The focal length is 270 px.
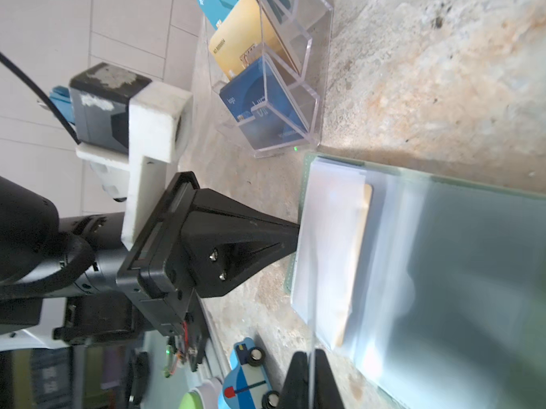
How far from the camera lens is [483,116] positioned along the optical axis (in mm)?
104

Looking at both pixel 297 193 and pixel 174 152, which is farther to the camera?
pixel 297 193

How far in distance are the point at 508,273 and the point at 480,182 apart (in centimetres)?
3.7

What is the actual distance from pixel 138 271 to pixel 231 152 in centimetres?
22.1

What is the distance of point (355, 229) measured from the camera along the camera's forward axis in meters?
0.132

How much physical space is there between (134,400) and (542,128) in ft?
3.018

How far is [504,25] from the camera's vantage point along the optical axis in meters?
0.100

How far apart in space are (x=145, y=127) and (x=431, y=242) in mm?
135

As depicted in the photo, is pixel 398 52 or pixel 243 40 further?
pixel 243 40

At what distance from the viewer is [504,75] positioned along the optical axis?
0.323ft

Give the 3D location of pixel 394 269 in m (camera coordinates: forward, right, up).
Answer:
(0.115, 0.055, -0.028)

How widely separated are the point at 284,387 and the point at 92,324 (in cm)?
36.3

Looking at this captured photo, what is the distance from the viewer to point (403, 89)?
13.8 centimetres

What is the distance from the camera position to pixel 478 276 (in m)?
0.087

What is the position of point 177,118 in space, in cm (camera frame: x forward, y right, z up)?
(13.6, -4.4, 3.8)

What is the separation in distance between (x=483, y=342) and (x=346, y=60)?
16.7 centimetres

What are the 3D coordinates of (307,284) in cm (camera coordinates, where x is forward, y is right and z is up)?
(16.7, 2.3, -4.8)

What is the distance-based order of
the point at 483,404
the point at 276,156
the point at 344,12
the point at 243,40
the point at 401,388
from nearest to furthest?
the point at 483,404 → the point at 401,388 → the point at 344,12 → the point at 243,40 → the point at 276,156

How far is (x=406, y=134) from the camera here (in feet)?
0.443

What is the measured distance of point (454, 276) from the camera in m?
0.093

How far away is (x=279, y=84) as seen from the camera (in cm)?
18.0

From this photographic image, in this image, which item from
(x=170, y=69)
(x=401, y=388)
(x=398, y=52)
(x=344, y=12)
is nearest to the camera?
(x=401, y=388)

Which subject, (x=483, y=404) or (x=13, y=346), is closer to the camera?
(x=483, y=404)
